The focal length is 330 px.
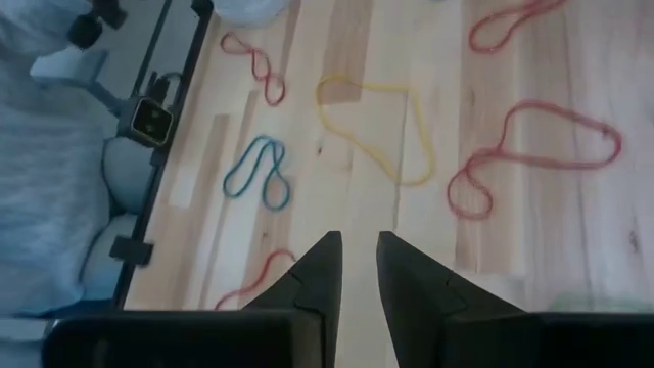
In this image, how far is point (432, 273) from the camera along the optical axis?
7.5cm

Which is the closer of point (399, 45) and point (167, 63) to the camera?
point (399, 45)

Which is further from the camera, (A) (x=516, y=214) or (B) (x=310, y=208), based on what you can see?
(B) (x=310, y=208)

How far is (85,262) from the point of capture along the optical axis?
585 millimetres

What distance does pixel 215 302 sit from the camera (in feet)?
0.998

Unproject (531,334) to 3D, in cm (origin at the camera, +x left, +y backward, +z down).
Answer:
(-2.3, -3.8, 1.7)

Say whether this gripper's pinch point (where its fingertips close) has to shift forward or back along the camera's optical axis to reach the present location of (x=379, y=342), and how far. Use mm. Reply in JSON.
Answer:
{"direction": "forward", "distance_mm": 130}

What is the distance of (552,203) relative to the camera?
22.5 cm

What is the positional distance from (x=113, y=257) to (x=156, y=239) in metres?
0.051

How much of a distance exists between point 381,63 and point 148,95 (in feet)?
0.859

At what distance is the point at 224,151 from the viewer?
0.360 m

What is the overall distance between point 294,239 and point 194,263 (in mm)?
112

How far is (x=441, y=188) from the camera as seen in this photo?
0.258m

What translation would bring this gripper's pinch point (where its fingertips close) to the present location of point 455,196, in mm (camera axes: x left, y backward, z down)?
(-86, -143, -12)

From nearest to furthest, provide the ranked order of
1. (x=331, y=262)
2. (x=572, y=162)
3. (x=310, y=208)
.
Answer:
1. (x=331, y=262)
2. (x=572, y=162)
3. (x=310, y=208)

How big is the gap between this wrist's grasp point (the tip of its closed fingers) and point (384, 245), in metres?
0.015

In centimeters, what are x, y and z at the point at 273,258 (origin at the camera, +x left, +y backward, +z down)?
(4.9, -29.5, 6.3)

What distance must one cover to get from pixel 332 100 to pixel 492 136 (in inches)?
5.83

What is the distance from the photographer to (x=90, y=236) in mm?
585

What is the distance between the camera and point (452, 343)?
56 mm

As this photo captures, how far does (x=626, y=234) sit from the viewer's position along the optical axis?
204mm

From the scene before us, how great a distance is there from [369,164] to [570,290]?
166 mm

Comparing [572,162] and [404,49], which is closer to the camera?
[572,162]

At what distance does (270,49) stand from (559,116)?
11.70 inches

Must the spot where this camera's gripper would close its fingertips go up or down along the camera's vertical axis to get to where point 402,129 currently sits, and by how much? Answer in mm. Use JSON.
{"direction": "up", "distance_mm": 69}

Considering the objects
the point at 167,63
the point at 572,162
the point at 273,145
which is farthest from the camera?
the point at 167,63

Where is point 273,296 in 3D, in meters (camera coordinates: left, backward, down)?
(0.011, -0.064, 0.021)
